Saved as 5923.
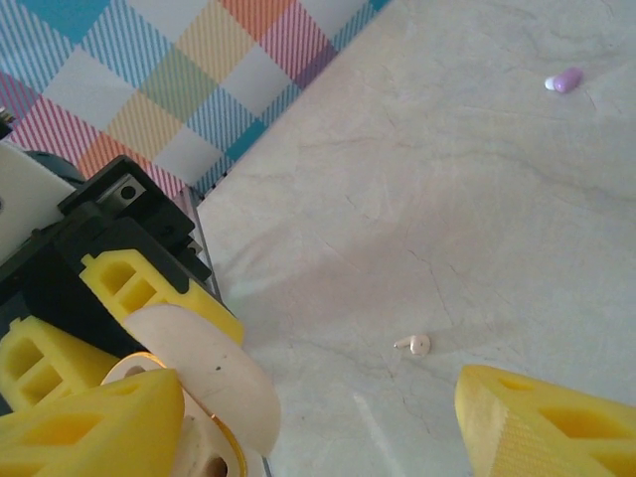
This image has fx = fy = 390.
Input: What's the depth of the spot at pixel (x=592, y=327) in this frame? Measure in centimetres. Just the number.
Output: 25.8
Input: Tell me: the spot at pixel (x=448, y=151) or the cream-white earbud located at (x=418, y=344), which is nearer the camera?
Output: cream-white earbud located at (x=418, y=344)
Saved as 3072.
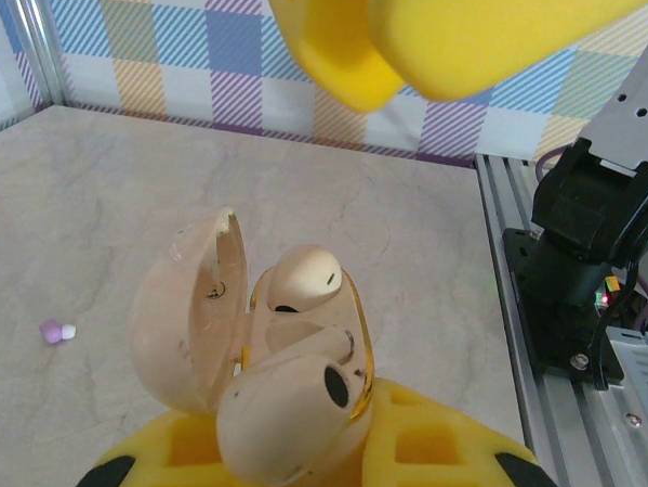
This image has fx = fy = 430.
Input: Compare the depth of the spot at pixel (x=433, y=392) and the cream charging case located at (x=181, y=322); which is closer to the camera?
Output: cream charging case located at (x=181, y=322)
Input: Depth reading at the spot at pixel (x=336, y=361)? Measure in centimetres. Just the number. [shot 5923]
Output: 36.8
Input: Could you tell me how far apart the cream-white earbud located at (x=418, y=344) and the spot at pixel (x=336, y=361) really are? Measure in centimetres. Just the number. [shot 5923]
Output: 8.7
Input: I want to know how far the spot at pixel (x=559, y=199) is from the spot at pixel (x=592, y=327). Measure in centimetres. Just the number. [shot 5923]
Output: 10.2
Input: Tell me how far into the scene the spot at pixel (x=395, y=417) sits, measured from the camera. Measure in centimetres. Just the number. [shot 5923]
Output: 31.3
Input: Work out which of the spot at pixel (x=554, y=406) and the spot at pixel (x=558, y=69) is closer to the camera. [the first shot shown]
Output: spot at pixel (x=554, y=406)
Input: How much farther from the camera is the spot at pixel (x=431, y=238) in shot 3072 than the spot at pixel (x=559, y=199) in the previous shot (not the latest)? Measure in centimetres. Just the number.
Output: 18.4
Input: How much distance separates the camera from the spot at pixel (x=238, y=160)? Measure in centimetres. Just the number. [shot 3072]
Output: 60.3
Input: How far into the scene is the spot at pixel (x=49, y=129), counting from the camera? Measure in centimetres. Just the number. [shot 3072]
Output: 63.7
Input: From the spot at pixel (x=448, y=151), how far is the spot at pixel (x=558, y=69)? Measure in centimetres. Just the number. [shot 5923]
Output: 11.7
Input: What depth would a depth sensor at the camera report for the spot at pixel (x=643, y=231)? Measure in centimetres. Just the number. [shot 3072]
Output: 31.5
